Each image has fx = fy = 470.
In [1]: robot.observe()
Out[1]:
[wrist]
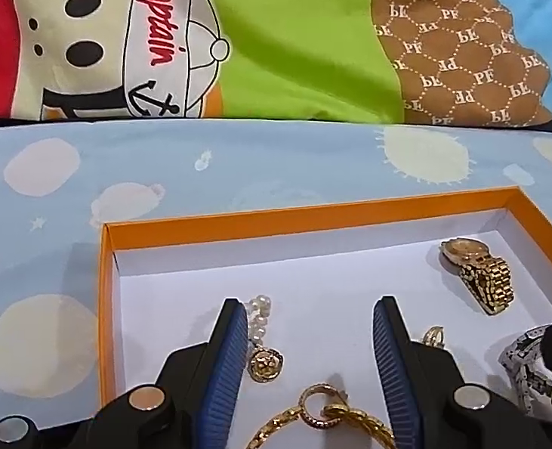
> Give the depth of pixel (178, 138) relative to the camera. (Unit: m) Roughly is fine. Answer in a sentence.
It's roughly 0.27 m from the lens.
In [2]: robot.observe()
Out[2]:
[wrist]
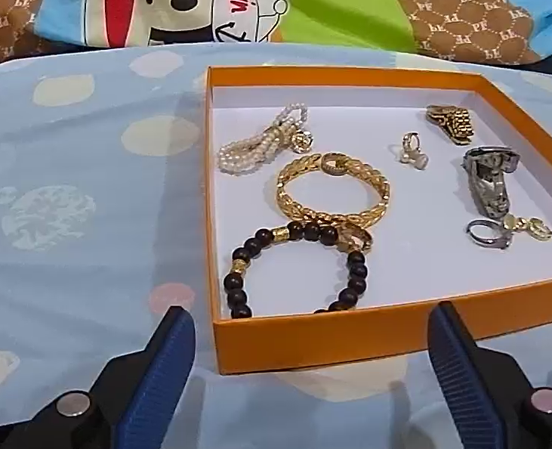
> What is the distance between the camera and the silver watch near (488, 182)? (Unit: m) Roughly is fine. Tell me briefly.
Roughly 0.24 m from the viewpoint.
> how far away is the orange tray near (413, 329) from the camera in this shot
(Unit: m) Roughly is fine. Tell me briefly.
0.16 m, roughly.
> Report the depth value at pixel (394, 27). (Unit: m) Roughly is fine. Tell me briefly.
Close to 0.44 m.
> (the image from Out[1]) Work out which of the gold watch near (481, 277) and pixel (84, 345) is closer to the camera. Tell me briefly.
Going with pixel (84, 345).
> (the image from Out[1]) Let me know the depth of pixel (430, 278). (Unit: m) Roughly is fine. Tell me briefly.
Roughly 0.21 m.
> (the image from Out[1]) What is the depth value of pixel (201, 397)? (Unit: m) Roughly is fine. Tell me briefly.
0.08 m.
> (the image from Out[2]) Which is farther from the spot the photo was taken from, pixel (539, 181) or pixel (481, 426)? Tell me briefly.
Pixel (539, 181), by depth.
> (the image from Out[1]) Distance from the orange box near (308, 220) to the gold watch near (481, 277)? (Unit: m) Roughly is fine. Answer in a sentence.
The distance is about 0.09 m.
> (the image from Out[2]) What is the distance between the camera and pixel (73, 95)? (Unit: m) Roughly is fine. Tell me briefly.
0.32 m from the camera.
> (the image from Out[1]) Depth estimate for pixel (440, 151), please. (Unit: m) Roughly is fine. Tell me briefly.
Close to 0.30 m.
